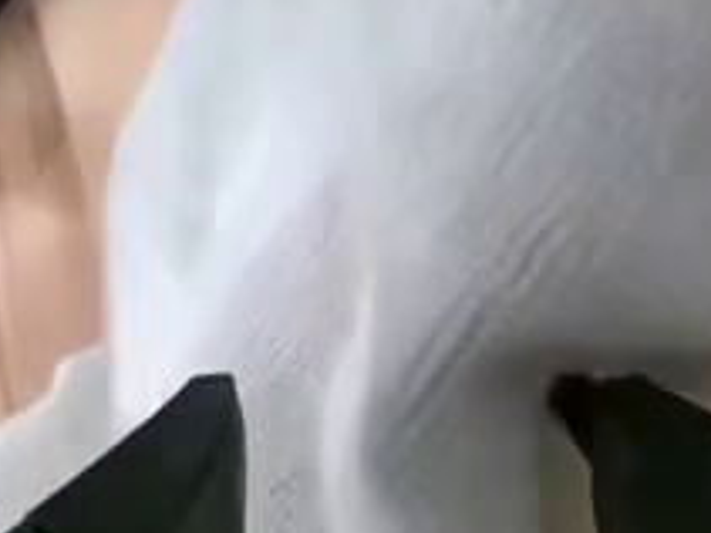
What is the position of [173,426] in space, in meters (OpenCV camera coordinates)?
(-0.015, 0.013, 0.089)

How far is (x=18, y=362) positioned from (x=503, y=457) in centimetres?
28.5

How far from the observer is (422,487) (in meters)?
0.11

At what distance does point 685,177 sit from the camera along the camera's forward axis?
0.331 feet

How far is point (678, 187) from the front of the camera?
0.10 m

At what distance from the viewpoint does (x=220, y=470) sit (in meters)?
0.09

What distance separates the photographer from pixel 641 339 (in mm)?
104

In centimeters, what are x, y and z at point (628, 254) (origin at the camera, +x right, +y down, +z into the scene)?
(2.5, -0.1, 10.2)

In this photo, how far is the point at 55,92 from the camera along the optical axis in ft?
1.20

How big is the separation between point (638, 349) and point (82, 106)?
0.918ft

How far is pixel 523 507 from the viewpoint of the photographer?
4.50 inches

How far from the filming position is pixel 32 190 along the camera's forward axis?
0.37 meters

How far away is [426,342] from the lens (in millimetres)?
108

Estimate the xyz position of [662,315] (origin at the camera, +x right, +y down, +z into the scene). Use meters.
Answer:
(0.029, 0.005, 0.103)
